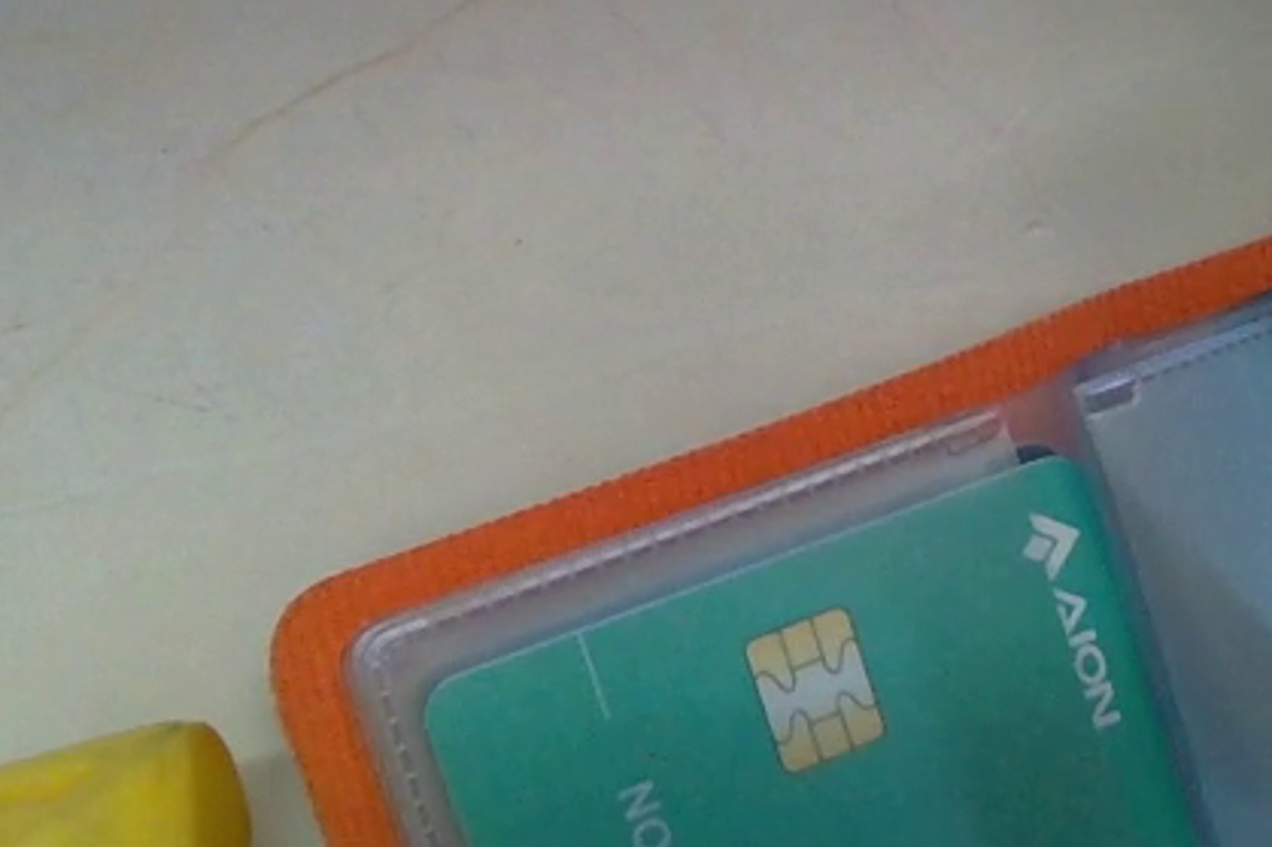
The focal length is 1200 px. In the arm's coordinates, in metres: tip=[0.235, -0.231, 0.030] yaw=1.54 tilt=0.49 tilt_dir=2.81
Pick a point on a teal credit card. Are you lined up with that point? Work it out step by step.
Teal credit card: at (836, 809)
Spot straight below the gripper: (833, 777)
Gap right in the image: about 0.000 m
Gap up in the image: about -0.003 m
Image right, in the arm's axes = (cos(yaw), sin(yaw)) = (cos(1.54), sin(1.54)) = (0.031, 1.000)
Image up, in the arm's axes = (-sin(yaw), cos(yaw)) = (-1.000, 0.031)
Move = gap right * image right + gap up * image up = 0.000 * (0.031, 1.000) + (-0.003) * (-1.000, 0.031) = (0.003, 0.000) m
Goal = tip + move = (0.235, -0.231) + (0.003, 0.000) = (0.238, -0.231) m
Distance to move = sqrt(0.003^2 + 0.000^2) = 0.003 m
Lined up (within 0.02 m)? 0.003 < 0.02, so yes
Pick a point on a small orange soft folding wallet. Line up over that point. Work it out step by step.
Small orange soft folding wallet: at (985, 711)
Spot straight below the gripper: (833, 777)
Gap right in the image: about 0.012 m
Gap up in the image: about 0.004 m
Image right, in the arm's axes = (cos(yaw), sin(yaw)) = (cos(1.54), sin(1.54)) = (0.031, 1.000)
Image up, in the arm's axes = (-sin(yaw), cos(yaw)) = (-1.000, 0.031)
Move = gap right * image right + gap up * image up = 0.012 * (0.031, 1.000) + 0.004 * (-1.000, 0.031) = (-0.004, 0.012) m
Goal = tip + move = (0.235, -0.231) + (-0.004, 0.012) = (0.231, -0.219) m
Distance to move = sqrt((-0.004)^2 + 0.012^2) = 0.013 m
Lined up before the move (within 0.02 m)? 0.013 < 0.02, so yes
